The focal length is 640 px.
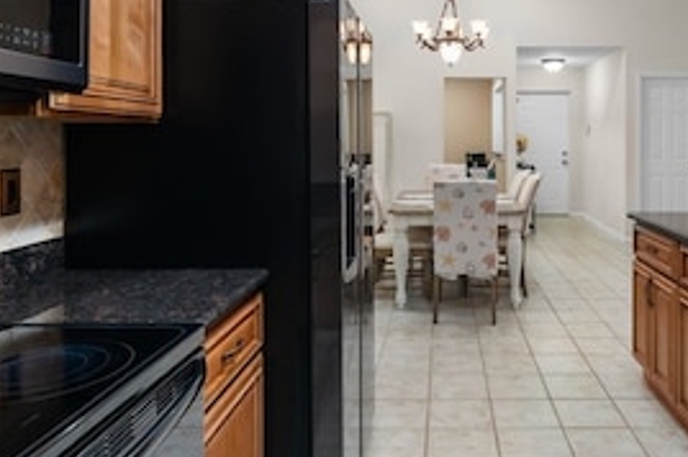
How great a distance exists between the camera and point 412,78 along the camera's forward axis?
278 inches

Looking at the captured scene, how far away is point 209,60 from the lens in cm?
196

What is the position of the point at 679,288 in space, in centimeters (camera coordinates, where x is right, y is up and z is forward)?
(141, -25, 255)

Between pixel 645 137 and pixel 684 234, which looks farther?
pixel 645 137

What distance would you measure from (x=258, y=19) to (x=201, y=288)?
786 mm

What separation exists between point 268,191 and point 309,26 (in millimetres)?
505

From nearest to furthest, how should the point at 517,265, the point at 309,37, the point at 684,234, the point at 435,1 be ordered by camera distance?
the point at 309,37, the point at 684,234, the point at 517,265, the point at 435,1

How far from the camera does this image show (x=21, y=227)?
2013 mm

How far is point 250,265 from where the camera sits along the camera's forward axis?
2040mm

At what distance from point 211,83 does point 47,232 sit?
65 centimetres

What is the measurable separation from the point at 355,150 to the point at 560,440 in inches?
61.3

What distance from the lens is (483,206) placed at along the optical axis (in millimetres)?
4330

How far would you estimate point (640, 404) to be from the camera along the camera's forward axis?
10.0 feet

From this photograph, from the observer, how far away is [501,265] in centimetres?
539

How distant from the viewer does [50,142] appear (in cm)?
208

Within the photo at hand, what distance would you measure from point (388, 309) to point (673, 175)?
437 cm

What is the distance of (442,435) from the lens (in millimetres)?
2944

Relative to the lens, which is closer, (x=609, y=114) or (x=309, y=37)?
(x=309, y=37)

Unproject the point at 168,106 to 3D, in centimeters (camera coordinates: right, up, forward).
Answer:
(-50, 38, 200)

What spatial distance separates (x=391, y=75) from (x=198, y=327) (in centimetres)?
594

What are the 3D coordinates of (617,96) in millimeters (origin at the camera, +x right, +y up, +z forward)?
(3354, 1610, 7222)

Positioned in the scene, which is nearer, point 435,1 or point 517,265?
point 517,265

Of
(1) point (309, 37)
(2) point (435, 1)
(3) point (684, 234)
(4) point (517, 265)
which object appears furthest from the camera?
(2) point (435, 1)
